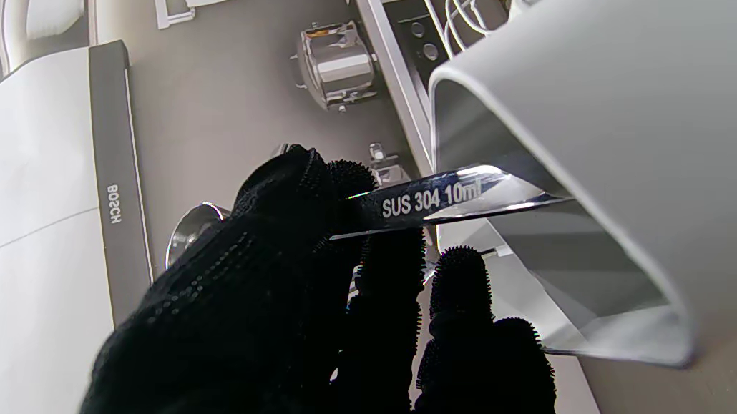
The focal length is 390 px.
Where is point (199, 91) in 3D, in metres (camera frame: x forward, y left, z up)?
(0.524, 0.230, 0.156)

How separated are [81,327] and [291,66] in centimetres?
41.5

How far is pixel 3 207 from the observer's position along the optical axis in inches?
19.24

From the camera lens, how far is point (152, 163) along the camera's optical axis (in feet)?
1.600

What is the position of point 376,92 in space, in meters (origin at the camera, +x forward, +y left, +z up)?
(0.527, -0.010, 0.151)

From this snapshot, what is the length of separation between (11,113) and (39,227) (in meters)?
0.196

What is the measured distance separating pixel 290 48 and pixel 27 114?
0.379 m

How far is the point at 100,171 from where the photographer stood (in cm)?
47.8

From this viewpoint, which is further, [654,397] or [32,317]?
[32,317]

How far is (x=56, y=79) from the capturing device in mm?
535

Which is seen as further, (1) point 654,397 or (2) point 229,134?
(2) point 229,134

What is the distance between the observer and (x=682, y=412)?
9.64 inches

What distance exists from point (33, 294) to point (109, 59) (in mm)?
329

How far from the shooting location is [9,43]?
1.875 feet

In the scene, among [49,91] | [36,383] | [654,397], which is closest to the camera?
[654,397]

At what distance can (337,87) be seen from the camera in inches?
20.74

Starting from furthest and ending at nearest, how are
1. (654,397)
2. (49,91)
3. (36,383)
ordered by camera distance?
(49,91) > (36,383) > (654,397)

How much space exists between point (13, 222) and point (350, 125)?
1.480ft

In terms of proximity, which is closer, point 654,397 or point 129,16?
point 654,397

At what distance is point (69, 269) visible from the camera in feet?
1.460

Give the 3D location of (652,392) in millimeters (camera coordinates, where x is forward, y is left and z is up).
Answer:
(274, -197, -129)

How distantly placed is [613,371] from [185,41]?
0.635 m

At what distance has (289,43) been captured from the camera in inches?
21.71
